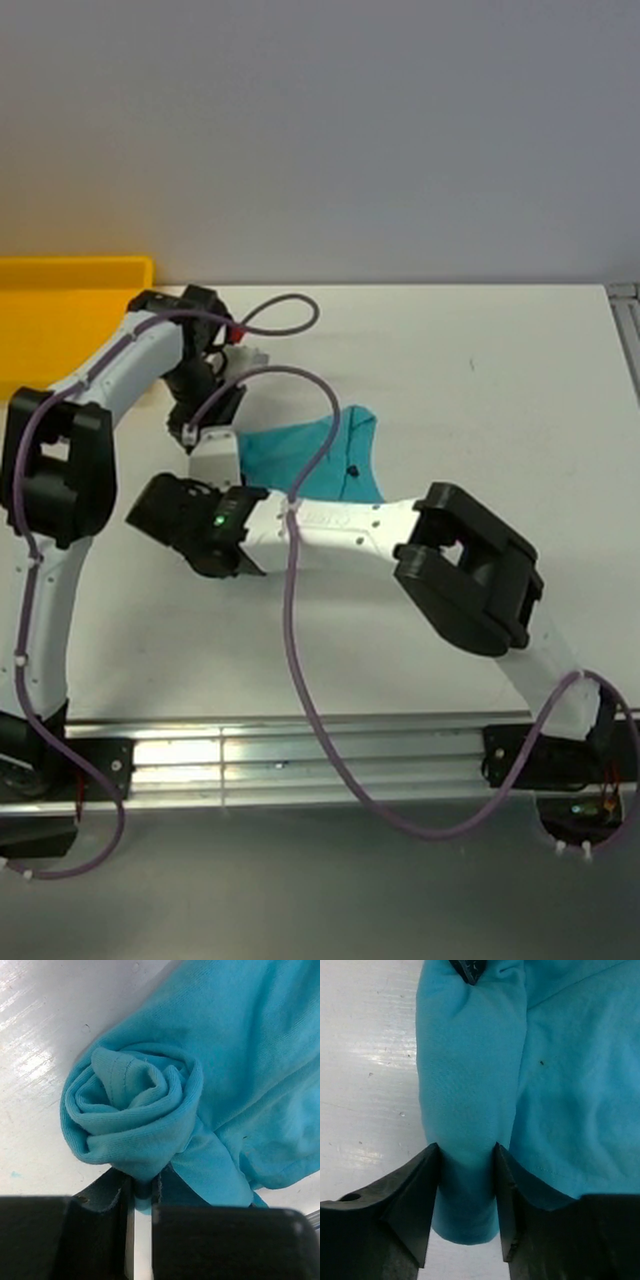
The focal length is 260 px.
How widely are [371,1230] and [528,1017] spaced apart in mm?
146

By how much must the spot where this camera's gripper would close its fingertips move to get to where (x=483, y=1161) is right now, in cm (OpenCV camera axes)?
(1.0, 0.4, -1.2)

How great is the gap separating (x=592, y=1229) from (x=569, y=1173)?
0.474 ft

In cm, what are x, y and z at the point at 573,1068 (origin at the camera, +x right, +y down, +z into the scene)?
(5.7, -3.1, 16.2)

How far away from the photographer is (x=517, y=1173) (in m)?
0.10

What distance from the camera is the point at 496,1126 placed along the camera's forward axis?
0.14 meters

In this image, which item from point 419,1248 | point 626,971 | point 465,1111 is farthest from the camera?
point 626,971

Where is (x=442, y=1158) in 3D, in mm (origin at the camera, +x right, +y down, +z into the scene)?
(-20, 20, 139)

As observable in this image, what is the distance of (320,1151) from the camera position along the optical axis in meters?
0.18

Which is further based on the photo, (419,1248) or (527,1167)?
(527,1167)

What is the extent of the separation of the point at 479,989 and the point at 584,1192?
14.0 cm

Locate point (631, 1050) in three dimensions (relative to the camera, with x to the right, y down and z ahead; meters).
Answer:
(0.093, -0.043, 0.160)

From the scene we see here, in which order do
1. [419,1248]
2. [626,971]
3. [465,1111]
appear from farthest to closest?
[626,971], [465,1111], [419,1248]

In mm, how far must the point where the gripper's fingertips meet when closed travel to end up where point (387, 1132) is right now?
62

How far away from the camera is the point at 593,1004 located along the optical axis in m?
0.16

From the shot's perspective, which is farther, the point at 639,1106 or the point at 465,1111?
the point at 639,1106

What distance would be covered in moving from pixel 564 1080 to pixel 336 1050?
150 millimetres

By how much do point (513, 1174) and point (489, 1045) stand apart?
2.75 inches

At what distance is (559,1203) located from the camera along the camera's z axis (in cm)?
7.1

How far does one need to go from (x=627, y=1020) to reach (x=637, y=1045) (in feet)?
0.05

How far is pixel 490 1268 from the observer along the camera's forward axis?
0.620 ft

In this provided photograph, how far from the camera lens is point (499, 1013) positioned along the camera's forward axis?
139 mm

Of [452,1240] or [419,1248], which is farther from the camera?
[452,1240]

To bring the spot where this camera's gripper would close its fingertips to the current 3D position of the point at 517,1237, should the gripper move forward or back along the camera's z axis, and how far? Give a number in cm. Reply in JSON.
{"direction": "back", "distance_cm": 8.1}

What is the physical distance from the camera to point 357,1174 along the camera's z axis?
0.18m

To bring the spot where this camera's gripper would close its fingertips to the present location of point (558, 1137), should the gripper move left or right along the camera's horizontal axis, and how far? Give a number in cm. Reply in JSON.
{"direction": "right", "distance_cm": 5.9}

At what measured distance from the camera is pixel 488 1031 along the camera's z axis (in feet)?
0.44
